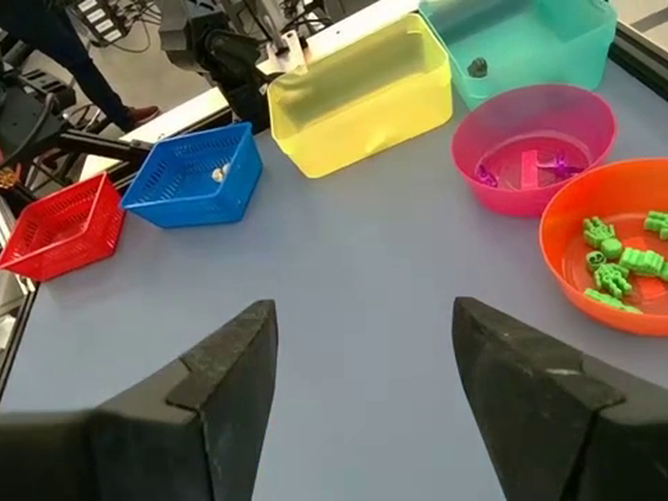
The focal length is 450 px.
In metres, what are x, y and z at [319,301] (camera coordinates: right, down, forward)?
(-0.013, 0.044, 0.394)

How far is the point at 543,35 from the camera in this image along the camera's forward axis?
0.481 metres

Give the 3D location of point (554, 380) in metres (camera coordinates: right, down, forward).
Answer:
(0.032, 0.019, 0.067)

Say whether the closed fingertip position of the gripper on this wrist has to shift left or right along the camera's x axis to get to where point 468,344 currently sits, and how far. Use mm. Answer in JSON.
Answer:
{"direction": "right", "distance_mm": 21}

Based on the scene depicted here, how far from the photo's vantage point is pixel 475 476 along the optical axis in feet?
0.889

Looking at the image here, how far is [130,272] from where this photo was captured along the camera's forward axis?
1.747ft

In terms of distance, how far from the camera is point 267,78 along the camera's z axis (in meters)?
0.575

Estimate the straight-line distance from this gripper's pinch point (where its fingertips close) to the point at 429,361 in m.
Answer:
0.231

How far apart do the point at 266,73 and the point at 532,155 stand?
1.289ft

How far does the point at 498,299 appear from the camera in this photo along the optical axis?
13.02 inches

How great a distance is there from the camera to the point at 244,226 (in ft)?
1.631

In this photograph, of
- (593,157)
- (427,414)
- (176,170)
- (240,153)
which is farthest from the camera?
(176,170)

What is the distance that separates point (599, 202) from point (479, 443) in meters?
0.186

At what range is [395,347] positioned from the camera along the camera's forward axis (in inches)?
13.38

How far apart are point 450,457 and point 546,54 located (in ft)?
1.047

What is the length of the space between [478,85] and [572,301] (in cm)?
20.2

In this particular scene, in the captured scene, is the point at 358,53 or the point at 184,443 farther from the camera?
the point at 358,53

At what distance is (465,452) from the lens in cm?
28.0

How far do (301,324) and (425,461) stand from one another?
149 millimetres

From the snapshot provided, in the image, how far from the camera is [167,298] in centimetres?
47.7

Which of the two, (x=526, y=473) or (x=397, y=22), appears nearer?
(x=526, y=473)

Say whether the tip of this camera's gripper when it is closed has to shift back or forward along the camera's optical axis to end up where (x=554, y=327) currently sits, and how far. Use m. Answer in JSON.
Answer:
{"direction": "forward", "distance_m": 0.194}

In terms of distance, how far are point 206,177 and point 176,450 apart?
0.554m

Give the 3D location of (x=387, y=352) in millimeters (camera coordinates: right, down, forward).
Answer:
(40, 76, 340)

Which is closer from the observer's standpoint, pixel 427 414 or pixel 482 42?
pixel 427 414

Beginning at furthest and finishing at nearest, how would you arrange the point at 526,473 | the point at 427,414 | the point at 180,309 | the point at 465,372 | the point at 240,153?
the point at 240,153 → the point at 180,309 → the point at 427,414 → the point at 465,372 → the point at 526,473

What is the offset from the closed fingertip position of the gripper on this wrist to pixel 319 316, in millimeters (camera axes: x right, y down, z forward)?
(-20, 39, 275)
